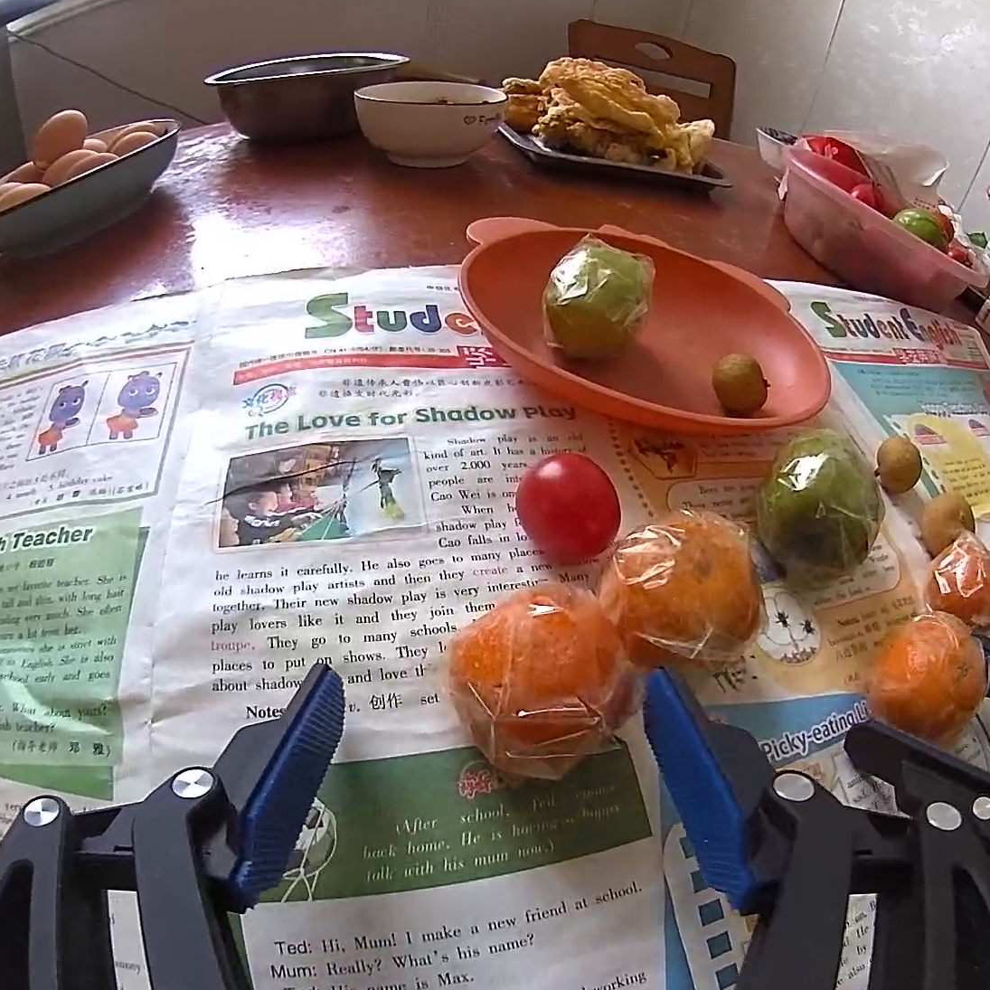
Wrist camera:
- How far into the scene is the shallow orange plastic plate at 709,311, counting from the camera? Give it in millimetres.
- Close to 236mm.
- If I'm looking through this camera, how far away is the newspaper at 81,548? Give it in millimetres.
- The depth is 139mm.
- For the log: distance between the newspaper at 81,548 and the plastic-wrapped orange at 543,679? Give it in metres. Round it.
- ~0.14m
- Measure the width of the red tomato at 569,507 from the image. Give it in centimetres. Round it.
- I'd estimate 3cm.
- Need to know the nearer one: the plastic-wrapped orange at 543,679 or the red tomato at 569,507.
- The plastic-wrapped orange is nearer the lens.
